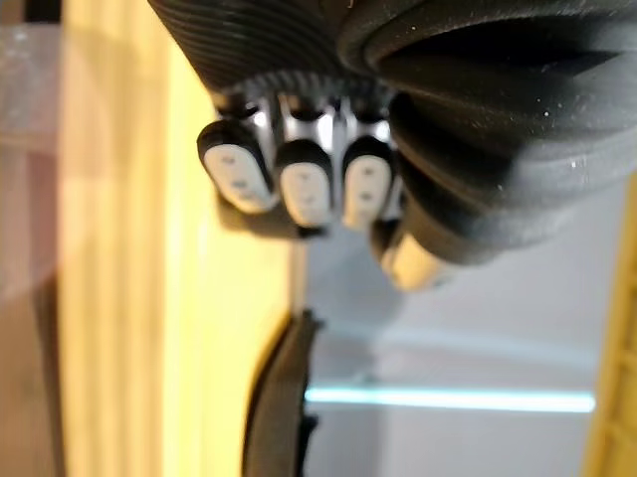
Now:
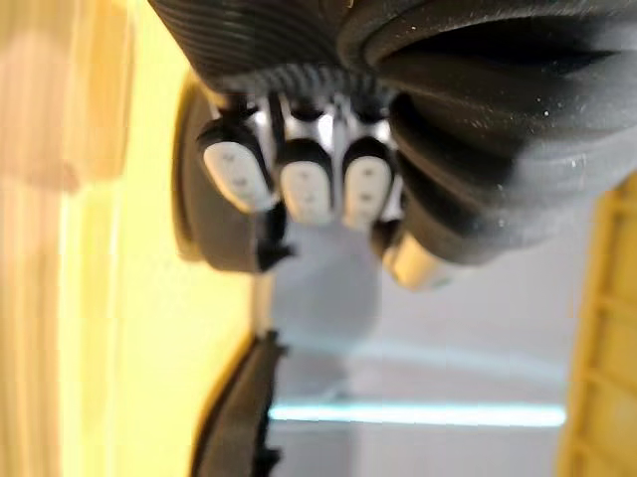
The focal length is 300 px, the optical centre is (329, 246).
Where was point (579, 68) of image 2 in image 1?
on the gripper
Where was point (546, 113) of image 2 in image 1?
on the gripper
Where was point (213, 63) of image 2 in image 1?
on the gripper
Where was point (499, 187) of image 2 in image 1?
on the gripper
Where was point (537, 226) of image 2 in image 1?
on the gripper
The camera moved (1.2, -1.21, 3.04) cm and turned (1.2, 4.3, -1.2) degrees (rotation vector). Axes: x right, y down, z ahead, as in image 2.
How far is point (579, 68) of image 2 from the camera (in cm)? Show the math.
Match in image 1: it moves with the camera, so can't triangulate
Depth ≈ 4.3 cm
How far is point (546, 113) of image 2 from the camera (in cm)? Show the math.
Match in image 1: it moves with the camera, so can't triangulate
Depth ≈ 4.3 cm
